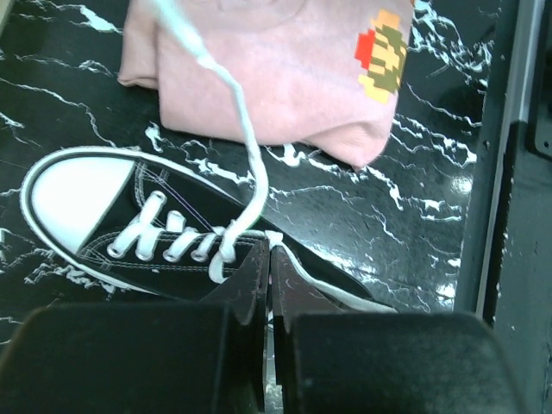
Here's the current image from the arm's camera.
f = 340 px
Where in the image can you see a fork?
no fork visible
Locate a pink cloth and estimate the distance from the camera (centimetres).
(276, 78), 26 centimetres
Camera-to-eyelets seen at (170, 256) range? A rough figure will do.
20 centimetres
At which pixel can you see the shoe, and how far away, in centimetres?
(82, 194), 20 centimetres
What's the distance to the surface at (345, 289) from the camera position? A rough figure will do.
23 centimetres
